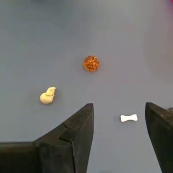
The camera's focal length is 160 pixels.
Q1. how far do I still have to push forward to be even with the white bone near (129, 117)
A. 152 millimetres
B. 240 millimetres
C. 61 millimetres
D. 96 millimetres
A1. D

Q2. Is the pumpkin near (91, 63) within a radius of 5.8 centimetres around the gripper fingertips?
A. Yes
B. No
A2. B

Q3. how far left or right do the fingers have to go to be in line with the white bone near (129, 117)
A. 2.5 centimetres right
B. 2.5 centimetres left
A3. A

